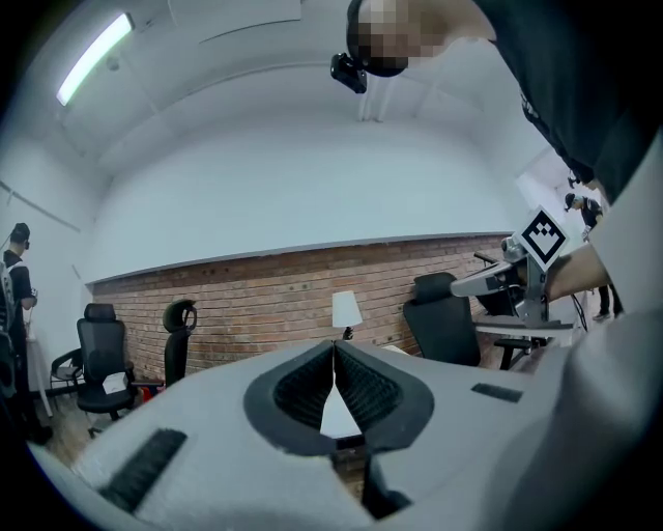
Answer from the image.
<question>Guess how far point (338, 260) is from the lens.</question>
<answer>1030 mm</answer>
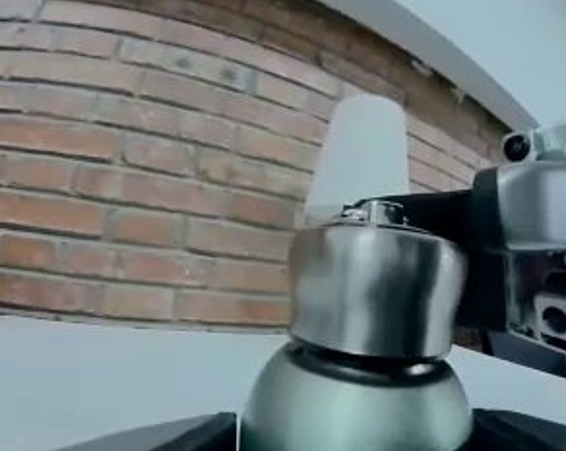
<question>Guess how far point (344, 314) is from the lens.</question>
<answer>68 mm</answer>
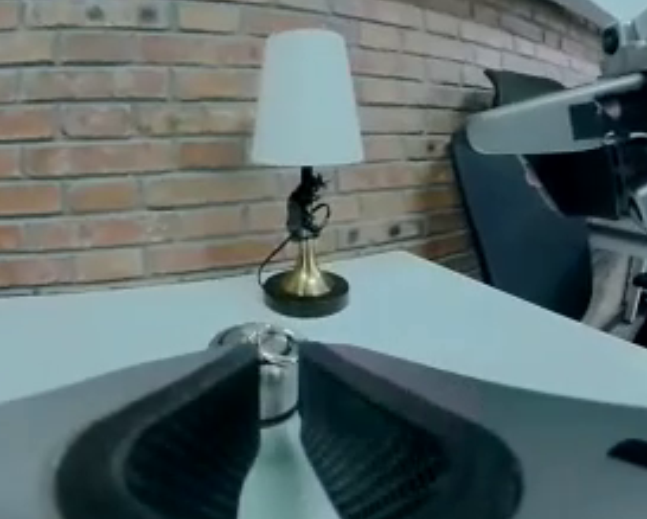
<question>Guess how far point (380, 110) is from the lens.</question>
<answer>694 mm</answer>
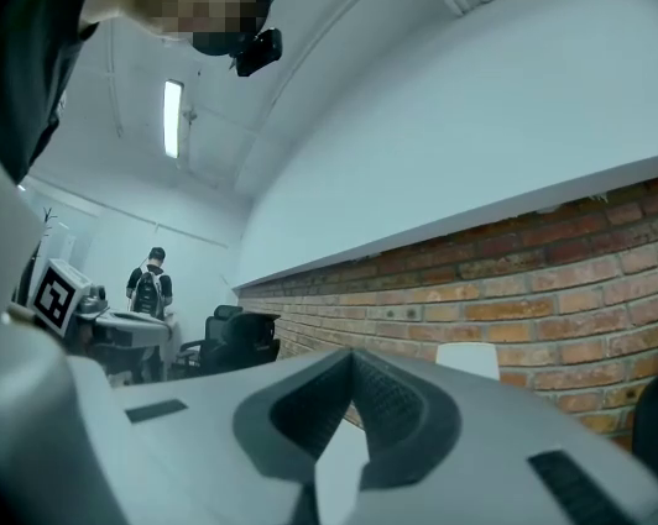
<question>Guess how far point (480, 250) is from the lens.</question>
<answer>429 mm</answer>
